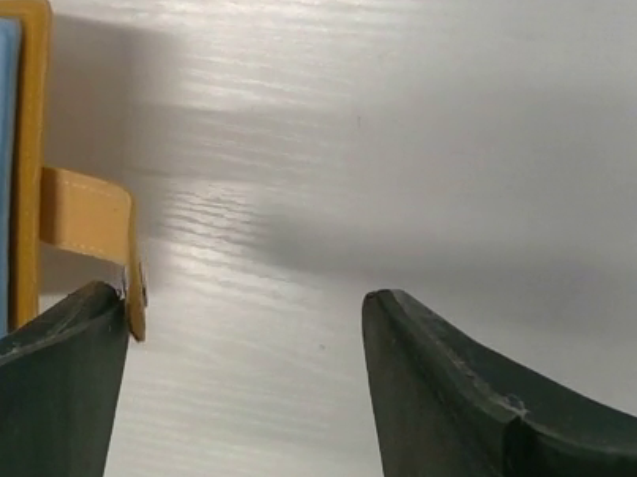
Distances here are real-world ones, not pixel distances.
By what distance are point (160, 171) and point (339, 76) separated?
0.064 metres

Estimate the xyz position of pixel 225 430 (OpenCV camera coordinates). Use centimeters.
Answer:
(-3.3, 6.6, 23.5)

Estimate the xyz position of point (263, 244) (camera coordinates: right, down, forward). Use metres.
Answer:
(-0.018, 0.002, 0.216)

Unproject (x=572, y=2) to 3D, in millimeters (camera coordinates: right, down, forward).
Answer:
(68, -64, 188)

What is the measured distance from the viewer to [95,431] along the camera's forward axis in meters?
0.119

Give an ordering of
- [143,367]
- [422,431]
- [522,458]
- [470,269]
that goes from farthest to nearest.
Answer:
[143,367] > [470,269] > [422,431] > [522,458]

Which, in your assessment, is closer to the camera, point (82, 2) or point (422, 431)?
point (422, 431)

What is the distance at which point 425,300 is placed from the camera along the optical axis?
0.215 meters

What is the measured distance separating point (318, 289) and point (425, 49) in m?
0.080

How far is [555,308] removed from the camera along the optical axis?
0.211 metres

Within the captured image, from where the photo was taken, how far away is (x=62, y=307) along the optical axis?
11.9cm

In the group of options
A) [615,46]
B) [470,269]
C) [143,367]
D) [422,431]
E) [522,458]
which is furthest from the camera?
[143,367]

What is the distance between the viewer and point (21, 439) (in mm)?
82

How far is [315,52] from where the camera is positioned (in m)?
0.199

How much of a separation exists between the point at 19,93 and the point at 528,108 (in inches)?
5.47

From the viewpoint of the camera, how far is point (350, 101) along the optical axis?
0.202m

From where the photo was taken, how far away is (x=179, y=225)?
21.8 cm

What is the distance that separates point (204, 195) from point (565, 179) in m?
0.107

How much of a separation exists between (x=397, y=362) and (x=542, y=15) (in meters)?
0.120

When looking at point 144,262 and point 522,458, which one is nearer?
point 522,458

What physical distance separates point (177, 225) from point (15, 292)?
2.23 inches

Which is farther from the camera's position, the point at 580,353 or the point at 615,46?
the point at 580,353

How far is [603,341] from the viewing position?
21.1 cm
